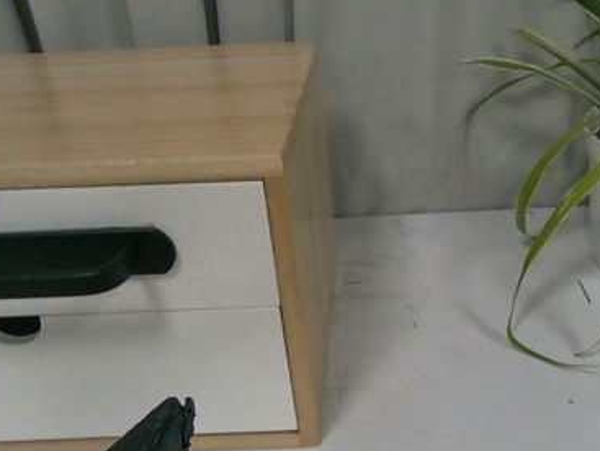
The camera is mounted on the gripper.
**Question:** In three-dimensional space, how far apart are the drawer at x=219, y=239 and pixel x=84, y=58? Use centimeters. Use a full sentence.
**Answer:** Pixel x=84, y=58 lies at a distance from the drawer at x=219, y=239 of about 30.4 cm.

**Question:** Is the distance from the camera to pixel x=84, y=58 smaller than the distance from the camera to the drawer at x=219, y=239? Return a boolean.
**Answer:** false

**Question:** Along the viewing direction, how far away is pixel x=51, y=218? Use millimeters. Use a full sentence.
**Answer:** The camera is separated from pixel x=51, y=218 by 359 mm.

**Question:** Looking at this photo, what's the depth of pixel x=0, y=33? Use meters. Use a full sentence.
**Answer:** The camera is separated from pixel x=0, y=33 by 0.640 m.

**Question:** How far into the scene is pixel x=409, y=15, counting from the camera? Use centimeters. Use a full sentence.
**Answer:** Seen from the camera, pixel x=409, y=15 lies at a depth of 61.0 cm.

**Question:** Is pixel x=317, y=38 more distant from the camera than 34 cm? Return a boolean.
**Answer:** true

